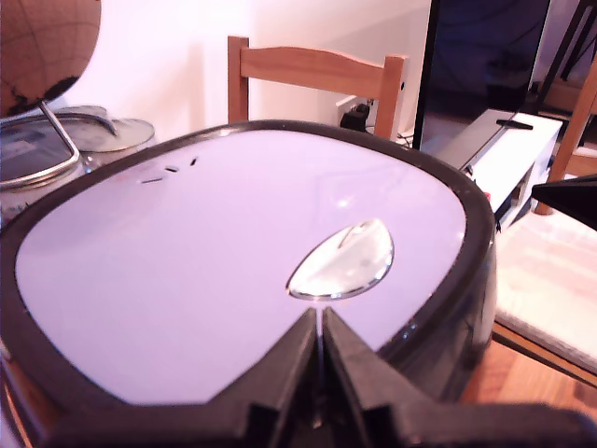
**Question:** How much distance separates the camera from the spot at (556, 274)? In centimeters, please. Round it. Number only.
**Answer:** 90

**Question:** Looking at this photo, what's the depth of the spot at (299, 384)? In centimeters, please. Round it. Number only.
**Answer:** 9

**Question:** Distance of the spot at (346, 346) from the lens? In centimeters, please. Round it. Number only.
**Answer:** 10

